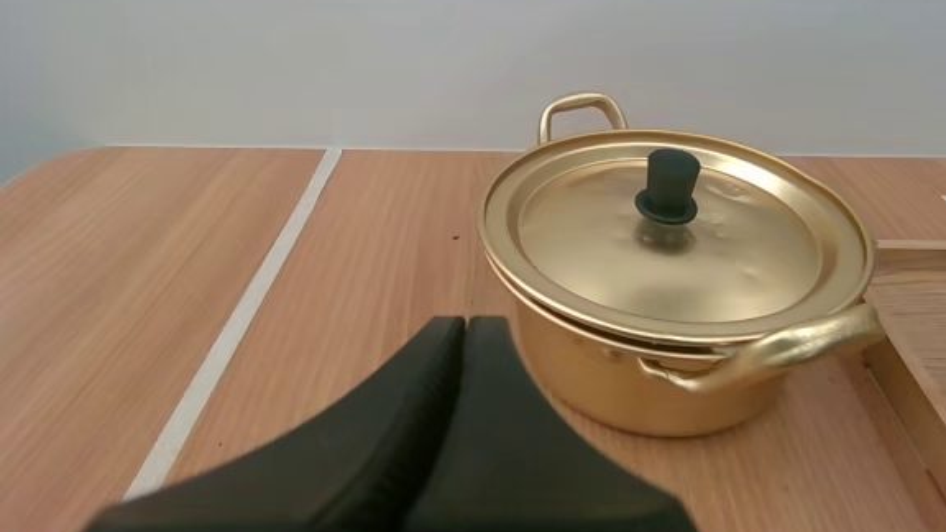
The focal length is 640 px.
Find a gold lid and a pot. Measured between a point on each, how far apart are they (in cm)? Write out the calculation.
Gold lid: pixel (772, 256), depth ~ 26.4 cm
Pot: pixel (680, 268), depth ~ 25.3 cm
Gap in the image plane ~ 4.1 cm
Depth gap = 26.4 - 25.3 = 1.1 cm
Straight-line distance = sqrt(gap in the image plane**2 + depth gap**2) = sqrt(4.1**2 + 1.1**2) = 4.2 cm
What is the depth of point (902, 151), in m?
0.496
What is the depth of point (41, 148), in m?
0.493
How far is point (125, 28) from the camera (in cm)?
44.4
